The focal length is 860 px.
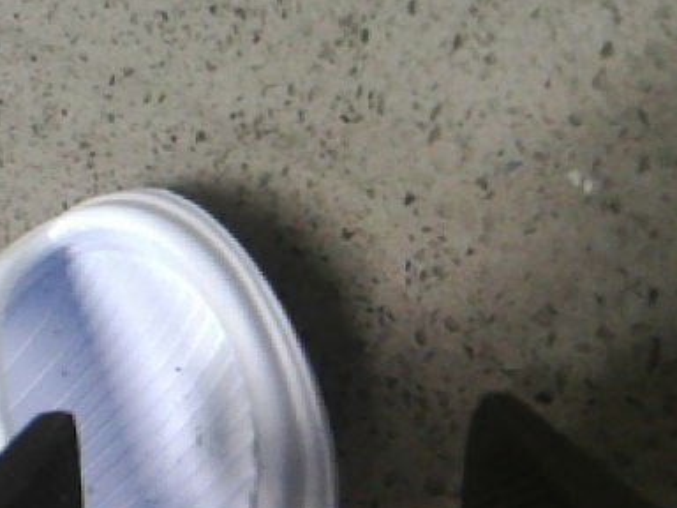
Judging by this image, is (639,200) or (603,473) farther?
(639,200)

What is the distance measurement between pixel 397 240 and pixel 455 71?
3.1 centimetres

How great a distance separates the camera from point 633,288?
13.1cm

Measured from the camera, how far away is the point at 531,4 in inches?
5.77

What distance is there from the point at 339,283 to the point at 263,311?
0.085ft

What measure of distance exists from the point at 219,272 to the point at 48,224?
2.04 inches

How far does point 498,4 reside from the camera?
15.0cm

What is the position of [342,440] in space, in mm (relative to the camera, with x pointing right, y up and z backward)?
(1, -33, -155)

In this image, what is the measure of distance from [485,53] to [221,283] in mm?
60

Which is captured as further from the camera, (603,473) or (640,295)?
(640,295)

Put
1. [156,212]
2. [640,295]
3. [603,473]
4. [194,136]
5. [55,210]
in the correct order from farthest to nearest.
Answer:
[55,210]
[194,136]
[156,212]
[640,295]
[603,473]

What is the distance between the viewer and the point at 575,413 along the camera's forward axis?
0.437 ft

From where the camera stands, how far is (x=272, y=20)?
0.179m

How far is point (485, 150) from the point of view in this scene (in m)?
0.147

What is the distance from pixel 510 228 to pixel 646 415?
0.114ft

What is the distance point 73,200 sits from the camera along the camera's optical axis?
8.16 inches

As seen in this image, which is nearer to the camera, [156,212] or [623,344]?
[623,344]

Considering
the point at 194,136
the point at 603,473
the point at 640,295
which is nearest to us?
the point at 603,473

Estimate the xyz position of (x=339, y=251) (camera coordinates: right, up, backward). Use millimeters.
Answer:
(0, 1, -161)

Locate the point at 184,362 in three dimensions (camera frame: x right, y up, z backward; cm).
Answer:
(-2.8, -2.0, -15.7)

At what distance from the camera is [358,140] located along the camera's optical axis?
16.2cm

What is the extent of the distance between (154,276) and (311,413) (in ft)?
0.145

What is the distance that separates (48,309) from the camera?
0.553ft
